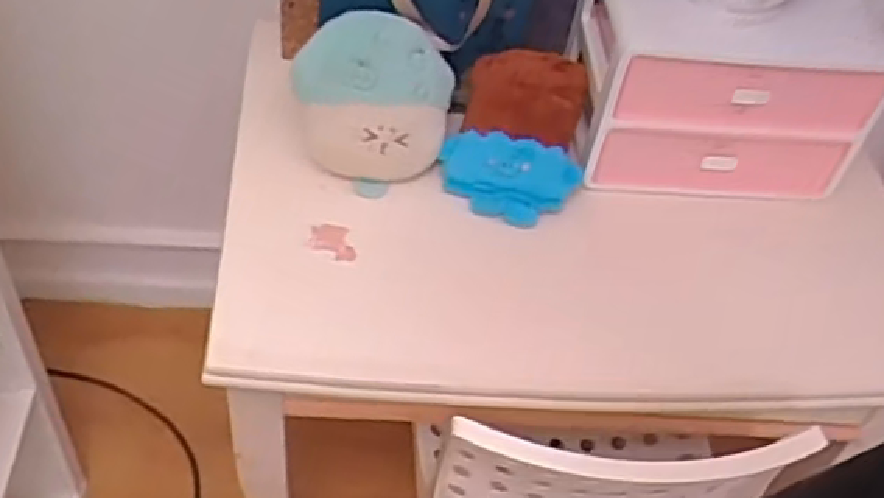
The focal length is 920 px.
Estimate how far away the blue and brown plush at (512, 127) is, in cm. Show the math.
Edges: (516, 48), (516, 227)
Actual size ≈ 23.3 cm
Apparent size = 227 − 48 = 179 px
Distance from the camera = focal length × actual size ÷ apparent size = 920 × 23.3 ÷ 179 = 119.8 cm
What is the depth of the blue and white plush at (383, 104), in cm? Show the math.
Edges: (372, 10), (372, 197)
Actual size ≈ 23.4 cm
Apparent size = 197 − 10 = 187 px
Distance from the camera = focal length × actual size ÷ apparent size = 920 × 23.4 ÷ 187 = 115.1 cm
